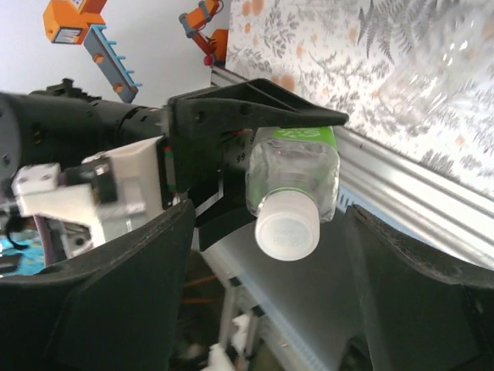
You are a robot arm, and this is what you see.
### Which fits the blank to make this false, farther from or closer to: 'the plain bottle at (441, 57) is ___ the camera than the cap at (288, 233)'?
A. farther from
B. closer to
B

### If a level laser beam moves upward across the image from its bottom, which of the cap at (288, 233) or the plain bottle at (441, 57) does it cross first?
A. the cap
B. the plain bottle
A

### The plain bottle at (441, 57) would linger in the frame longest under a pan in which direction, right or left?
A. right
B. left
A

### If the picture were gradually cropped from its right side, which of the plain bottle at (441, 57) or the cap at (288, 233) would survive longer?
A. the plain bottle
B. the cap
B

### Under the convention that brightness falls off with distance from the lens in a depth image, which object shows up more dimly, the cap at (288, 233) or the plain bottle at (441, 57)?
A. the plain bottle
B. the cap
A

